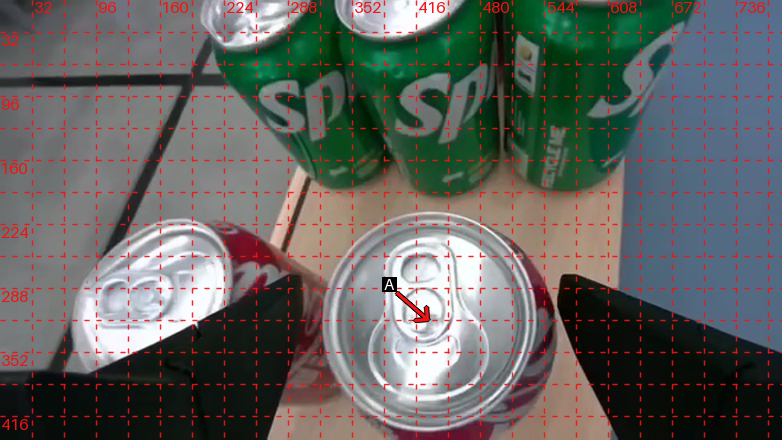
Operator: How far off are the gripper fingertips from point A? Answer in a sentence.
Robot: Point A sits 19 millimetres from the gripper's fingertips.
